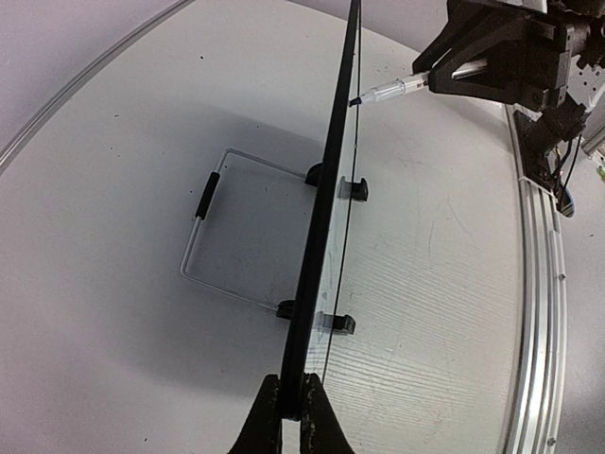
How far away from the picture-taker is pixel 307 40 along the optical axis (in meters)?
0.531

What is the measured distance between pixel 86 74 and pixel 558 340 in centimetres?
81.8

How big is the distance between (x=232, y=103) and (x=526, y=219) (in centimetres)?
48.3

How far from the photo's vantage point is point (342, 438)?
6.1 cm

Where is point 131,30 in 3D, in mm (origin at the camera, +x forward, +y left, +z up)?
(486, 309, 363)

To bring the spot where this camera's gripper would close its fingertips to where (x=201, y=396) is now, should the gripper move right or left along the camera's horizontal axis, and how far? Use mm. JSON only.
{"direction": "left", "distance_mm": 82}

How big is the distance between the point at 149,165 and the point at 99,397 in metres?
0.254

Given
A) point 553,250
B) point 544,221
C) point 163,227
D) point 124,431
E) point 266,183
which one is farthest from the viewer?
point 544,221

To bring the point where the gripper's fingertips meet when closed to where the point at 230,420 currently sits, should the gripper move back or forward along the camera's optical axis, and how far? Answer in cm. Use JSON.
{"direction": "forward", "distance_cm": 14.7}

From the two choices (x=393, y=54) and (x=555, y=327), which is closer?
(x=555, y=327)

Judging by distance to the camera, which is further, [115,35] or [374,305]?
[115,35]

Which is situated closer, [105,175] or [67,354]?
[67,354]

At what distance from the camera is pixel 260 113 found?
1.359ft

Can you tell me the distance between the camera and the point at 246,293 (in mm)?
300

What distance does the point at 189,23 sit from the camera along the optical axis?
19.88 inches

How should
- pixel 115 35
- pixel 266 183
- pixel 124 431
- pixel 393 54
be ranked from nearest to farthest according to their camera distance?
pixel 124 431 < pixel 266 183 < pixel 115 35 < pixel 393 54

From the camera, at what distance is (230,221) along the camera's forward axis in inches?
13.07

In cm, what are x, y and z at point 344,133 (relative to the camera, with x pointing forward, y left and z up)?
(11.4, -1.8, 3.2)

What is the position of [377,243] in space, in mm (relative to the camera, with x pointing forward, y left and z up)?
(354, -94, -25)

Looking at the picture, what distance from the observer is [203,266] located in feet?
0.998

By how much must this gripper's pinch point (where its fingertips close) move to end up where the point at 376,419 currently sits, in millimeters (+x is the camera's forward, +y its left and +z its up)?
(169, -79, -138)

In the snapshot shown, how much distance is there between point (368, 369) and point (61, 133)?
46.7cm

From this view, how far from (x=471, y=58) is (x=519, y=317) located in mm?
350

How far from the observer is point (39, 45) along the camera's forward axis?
31.1cm

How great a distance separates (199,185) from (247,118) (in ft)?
0.399

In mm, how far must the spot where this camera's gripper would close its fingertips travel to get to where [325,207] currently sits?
57

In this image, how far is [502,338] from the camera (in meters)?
0.325
